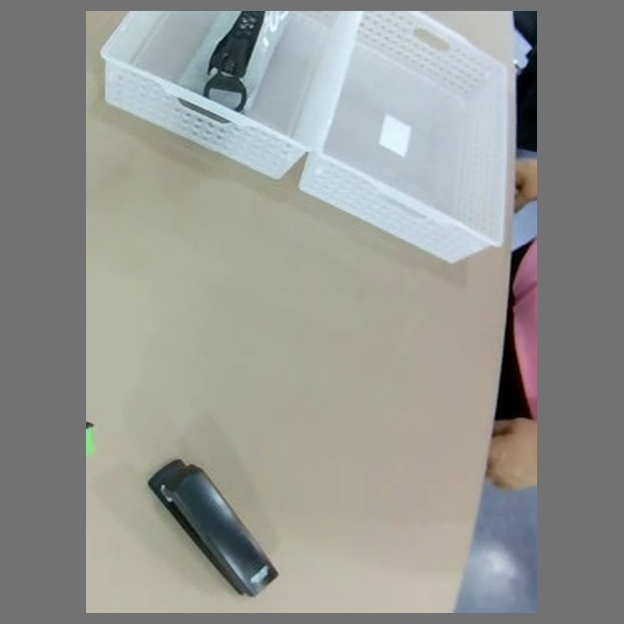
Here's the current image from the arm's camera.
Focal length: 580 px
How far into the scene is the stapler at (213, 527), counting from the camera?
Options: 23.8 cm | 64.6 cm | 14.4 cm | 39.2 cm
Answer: 39.2 cm
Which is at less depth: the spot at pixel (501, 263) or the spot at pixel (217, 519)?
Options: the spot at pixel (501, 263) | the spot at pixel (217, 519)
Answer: the spot at pixel (217, 519)
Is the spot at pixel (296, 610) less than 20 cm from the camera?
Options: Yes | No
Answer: No
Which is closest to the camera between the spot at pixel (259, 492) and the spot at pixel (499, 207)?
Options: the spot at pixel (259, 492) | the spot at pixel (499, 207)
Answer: the spot at pixel (259, 492)
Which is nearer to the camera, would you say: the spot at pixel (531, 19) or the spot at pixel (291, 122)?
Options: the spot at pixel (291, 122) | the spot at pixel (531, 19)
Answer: the spot at pixel (291, 122)
